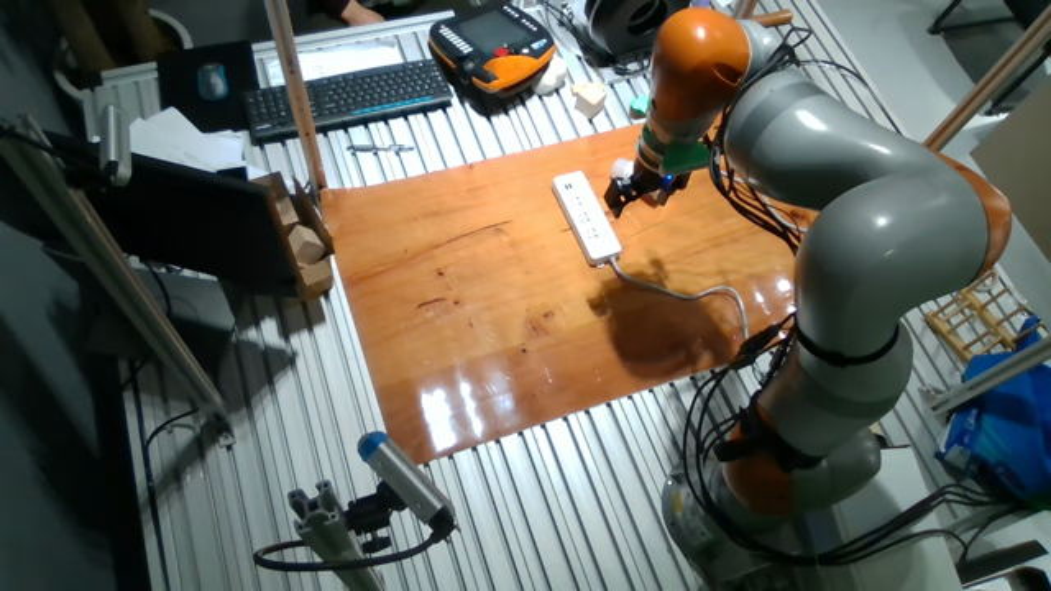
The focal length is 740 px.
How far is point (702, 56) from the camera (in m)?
0.941
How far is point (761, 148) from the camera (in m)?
0.843
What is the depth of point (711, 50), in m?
0.938
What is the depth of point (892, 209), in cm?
70.2
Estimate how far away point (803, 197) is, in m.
0.847
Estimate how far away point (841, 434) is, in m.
0.871
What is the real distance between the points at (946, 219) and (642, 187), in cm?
59.5
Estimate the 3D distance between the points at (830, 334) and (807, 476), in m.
0.238
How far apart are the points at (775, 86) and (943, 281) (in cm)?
29.5
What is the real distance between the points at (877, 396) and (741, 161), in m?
0.307
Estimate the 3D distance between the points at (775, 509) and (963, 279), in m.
0.385
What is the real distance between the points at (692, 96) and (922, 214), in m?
0.377
